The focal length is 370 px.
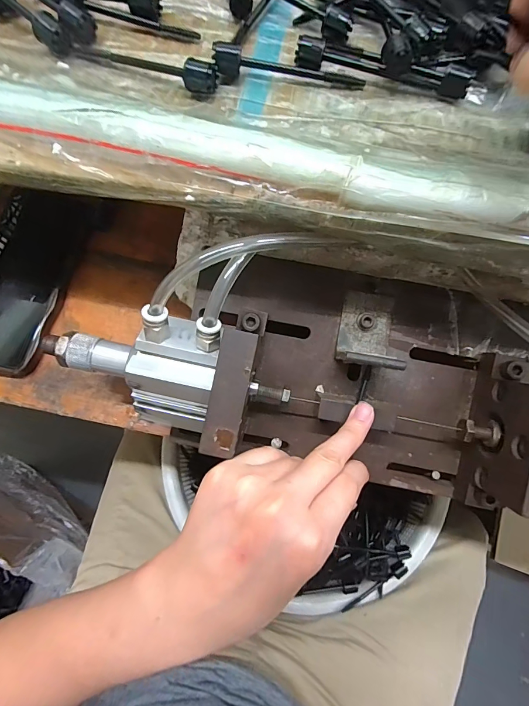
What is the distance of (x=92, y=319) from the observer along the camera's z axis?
321 mm

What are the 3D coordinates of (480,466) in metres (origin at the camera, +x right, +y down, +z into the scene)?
(0.140, 0.074, 0.238)

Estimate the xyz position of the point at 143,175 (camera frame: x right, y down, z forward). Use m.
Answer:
(-0.063, -0.093, 0.192)

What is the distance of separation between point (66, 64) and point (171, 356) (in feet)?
0.58

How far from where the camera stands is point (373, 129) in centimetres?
20.3

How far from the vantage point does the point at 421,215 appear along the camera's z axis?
182mm

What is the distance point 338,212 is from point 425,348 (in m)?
0.13

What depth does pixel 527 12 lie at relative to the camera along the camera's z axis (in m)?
0.15

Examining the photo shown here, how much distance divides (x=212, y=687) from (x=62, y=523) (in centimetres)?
52.1

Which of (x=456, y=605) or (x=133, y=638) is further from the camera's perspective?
(x=456, y=605)

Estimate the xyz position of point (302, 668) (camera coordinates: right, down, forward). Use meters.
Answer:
(0.037, 0.312, 0.363)

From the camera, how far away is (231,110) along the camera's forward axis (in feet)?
0.68

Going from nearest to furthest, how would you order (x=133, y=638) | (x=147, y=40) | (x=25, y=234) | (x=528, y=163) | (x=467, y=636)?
(x=133, y=638) → (x=528, y=163) → (x=147, y=40) → (x=25, y=234) → (x=467, y=636)

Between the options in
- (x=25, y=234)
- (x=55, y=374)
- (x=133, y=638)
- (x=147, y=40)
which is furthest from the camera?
(x=25, y=234)

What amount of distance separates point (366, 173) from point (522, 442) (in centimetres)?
16.9

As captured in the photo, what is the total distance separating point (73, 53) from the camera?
0.705 ft

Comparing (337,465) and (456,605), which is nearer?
(337,465)

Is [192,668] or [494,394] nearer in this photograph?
[494,394]

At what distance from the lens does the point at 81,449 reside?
1195 millimetres

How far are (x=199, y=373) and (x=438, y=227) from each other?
15.4cm

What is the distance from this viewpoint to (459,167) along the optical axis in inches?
7.47

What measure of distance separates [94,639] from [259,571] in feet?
0.34

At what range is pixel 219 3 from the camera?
228 mm
